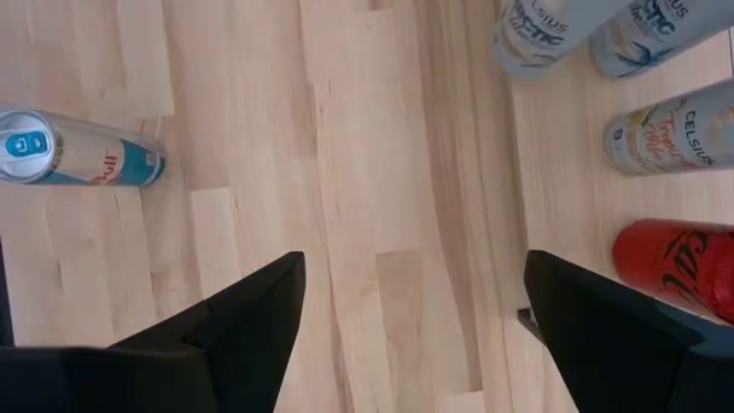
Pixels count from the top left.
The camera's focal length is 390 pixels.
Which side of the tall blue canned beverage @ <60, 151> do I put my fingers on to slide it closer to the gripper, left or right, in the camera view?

left

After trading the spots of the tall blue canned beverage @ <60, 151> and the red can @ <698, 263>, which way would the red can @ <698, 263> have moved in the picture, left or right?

left

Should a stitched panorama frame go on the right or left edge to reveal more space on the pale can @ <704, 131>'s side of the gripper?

right

